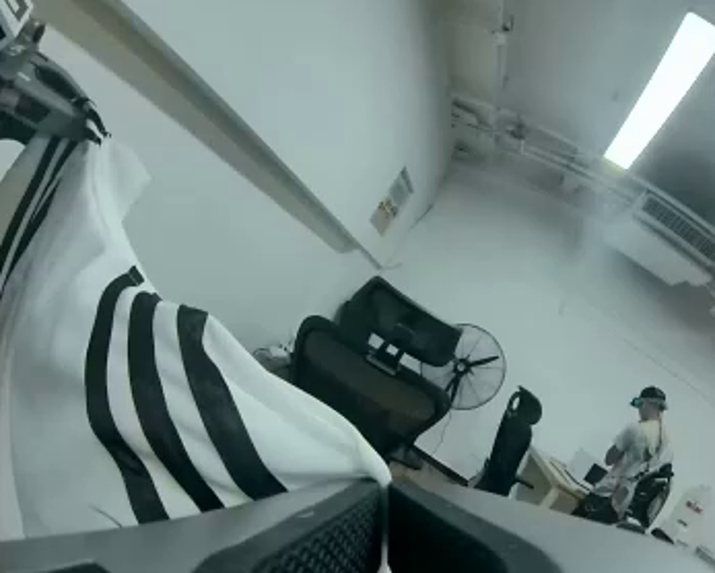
Depth reading at the spot at pixel (466, 392)? Give it in meters. Number only. Answer: 2.67
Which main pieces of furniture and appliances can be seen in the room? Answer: Office chairs, a desk, a fan, a ceiling light and an air conditioner
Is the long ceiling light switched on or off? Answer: On
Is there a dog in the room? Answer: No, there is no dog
